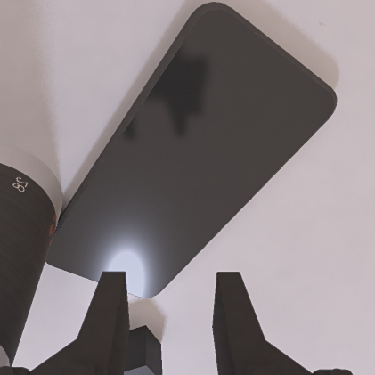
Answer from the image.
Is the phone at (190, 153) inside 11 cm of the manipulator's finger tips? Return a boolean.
true
